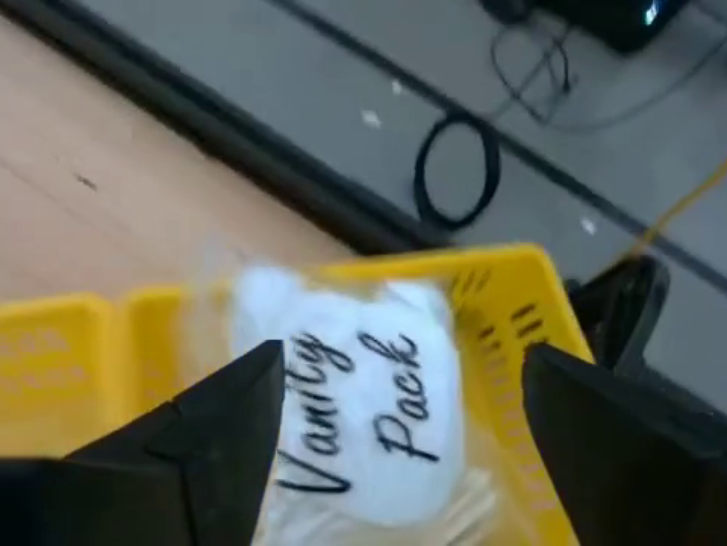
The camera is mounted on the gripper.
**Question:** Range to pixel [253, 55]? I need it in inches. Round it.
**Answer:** 50

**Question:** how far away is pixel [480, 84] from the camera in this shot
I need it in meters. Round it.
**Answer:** 1.64

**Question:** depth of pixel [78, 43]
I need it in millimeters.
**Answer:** 233

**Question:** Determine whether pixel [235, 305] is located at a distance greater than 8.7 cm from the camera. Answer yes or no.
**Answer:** yes

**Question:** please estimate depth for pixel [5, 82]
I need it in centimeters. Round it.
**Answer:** 23

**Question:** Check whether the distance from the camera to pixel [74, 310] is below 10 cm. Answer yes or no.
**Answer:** no

